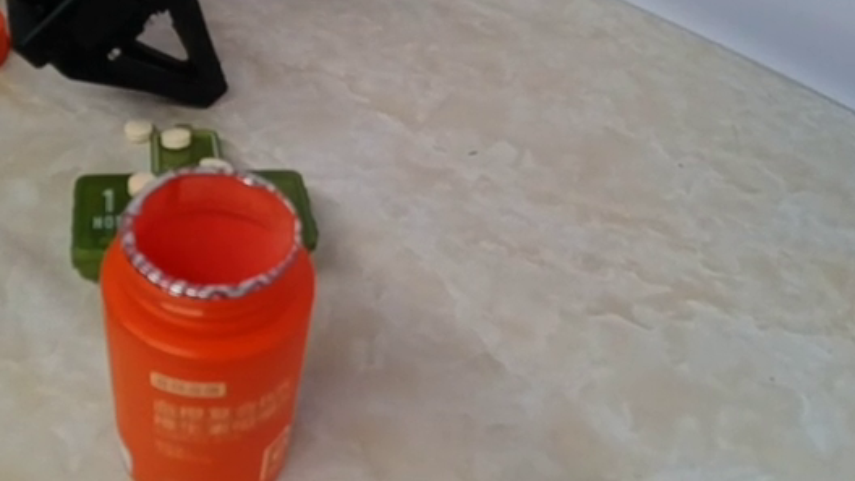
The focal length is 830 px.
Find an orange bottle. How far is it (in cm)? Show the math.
Pixel: (214, 263)
Edges: (107, 326), (303, 357)
Apparent size = sqrt((303 - 107)^2 + (357 - 326)^2) = 198 px
Actual size ≈ 4.9 cm
Depth = focal length * actual size / apparent size = 830 * 4.9 / 198 = 20.5 cm
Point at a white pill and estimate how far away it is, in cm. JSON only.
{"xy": [178, 136], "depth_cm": 34.5}
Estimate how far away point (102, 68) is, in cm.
32.7
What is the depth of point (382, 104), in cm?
40.5
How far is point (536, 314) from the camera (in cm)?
31.9
